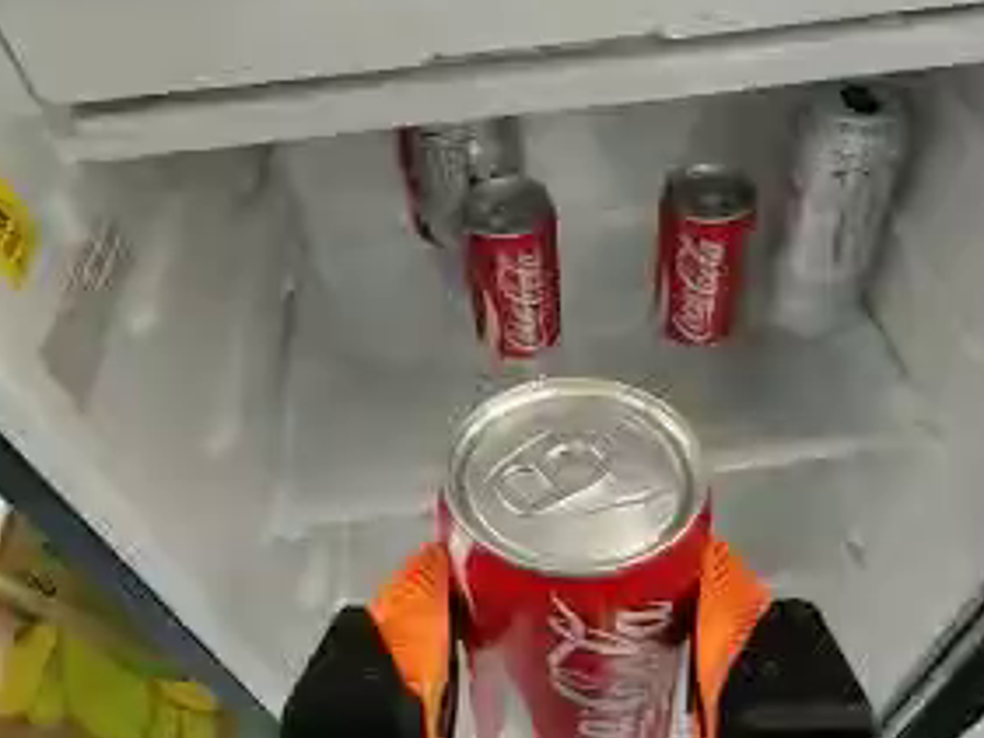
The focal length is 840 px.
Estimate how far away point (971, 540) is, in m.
0.47
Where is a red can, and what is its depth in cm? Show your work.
Location: (576, 505)
Edges: (456, 589), (695, 589)
Apparent size = 695 - 456 = 239 px
Physical size: about 4.8 cm
Depth = focal length * physical size / apparent size = 840 * 4.8 / 239 = 16.9 cm
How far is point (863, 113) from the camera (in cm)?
44.2
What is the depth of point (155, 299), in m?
0.36
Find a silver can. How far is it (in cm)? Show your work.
Location: (849, 159)
Edges: (791, 199), (883, 222)
Apparent size = sqrt((883 - 791)^2 + (222 - 199)^2) = 95 px
Physical size: about 5.3 cm
Depth = focal length * physical size / apparent size = 840 * 5.3 / 95 = 46.9 cm
